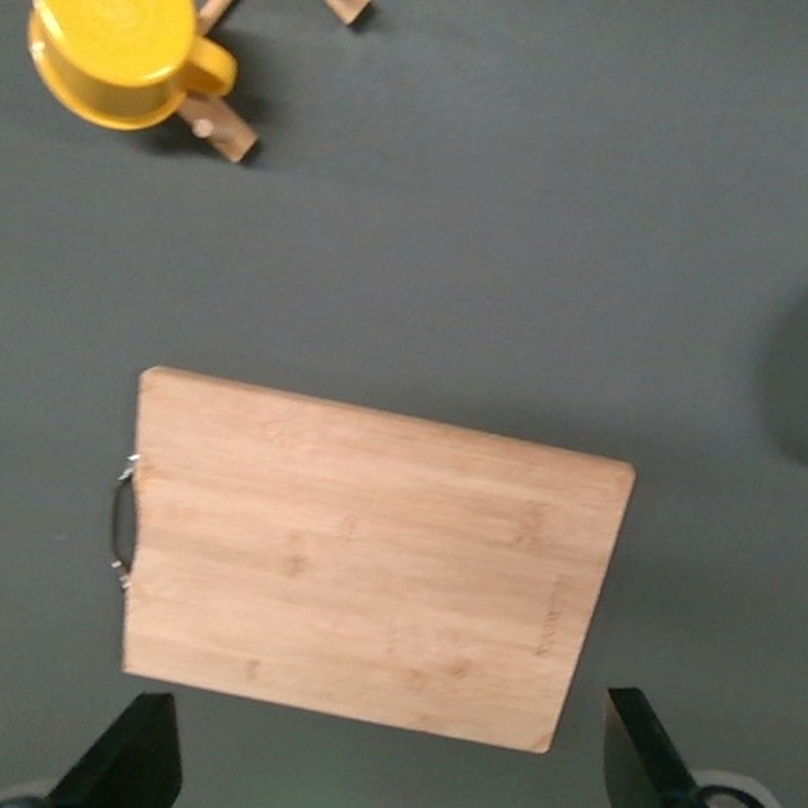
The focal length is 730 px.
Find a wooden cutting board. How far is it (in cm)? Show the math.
Position in the image: (348, 561)
Endpoints: (138, 518), (591, 610)
Span in the image = sqrt((591 - 138)^2 + (610 - 518)^2) = 462 px
Physical span: about 32.6 cm
Depth = focal length * physical span / span in the image = 730 * 32.6 / 462 = 51.5 cm
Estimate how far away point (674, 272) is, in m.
0.456
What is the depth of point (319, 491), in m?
0.498
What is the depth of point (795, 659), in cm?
54.2
